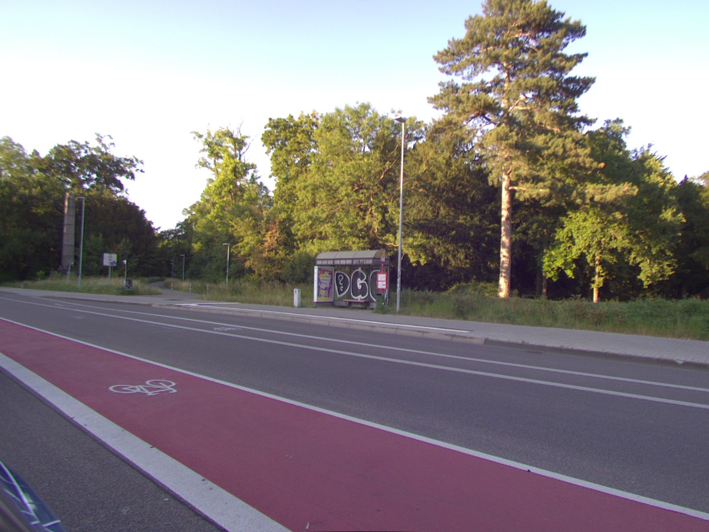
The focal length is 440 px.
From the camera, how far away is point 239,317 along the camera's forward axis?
19021 millimetres

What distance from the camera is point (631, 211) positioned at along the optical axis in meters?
36.0

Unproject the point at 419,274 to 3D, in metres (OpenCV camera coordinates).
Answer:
(6.78, 0.89, 45.82)

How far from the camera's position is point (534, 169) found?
32.0m

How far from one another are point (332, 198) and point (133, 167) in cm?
4347

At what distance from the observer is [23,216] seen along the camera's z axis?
5629cm

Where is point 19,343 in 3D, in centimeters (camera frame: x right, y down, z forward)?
(-724, 164, 976)

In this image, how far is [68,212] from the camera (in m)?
57.8

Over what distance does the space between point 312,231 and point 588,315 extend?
26.7m

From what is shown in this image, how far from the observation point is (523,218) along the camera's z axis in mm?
47555

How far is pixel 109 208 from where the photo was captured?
6171 centimetres

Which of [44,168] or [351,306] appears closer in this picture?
[351,306]

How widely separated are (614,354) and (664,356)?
938mm

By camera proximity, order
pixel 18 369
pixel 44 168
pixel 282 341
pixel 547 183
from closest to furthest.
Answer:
pixel 18 369, pixel 282 341, pixel 547 183, pixel 44 168

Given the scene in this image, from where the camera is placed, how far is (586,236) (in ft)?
120

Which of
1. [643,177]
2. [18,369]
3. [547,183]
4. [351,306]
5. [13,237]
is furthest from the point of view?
[13,237]

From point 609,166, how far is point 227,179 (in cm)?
4015

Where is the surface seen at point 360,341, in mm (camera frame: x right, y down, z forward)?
(160, 1988, 12055)

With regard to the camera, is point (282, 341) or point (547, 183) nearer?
point (282, 341)

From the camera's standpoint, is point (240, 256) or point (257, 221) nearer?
point (240, 256)

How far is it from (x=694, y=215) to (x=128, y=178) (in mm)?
76984

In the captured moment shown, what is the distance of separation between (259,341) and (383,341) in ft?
10.8

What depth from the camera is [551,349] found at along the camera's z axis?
10.7m
